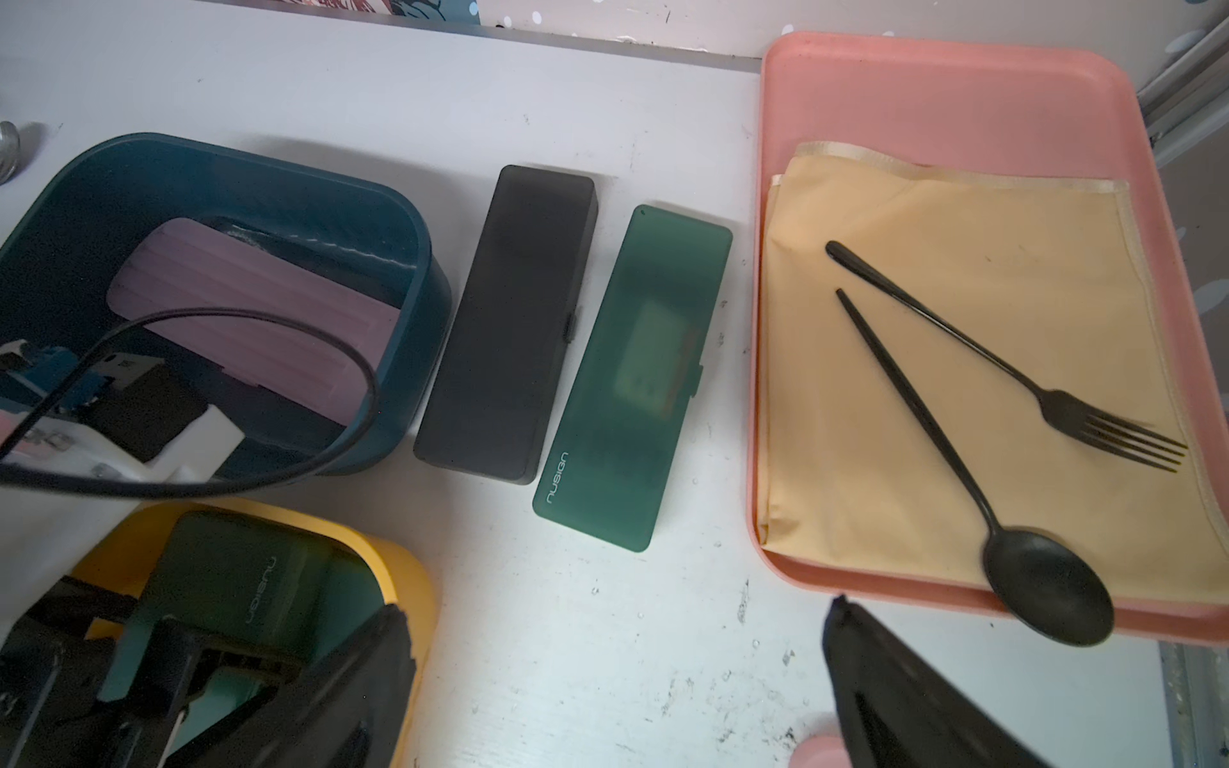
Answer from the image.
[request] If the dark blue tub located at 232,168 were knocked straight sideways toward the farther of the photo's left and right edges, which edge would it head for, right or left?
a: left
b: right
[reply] b: right
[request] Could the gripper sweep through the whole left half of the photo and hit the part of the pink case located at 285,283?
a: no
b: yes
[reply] b: yes
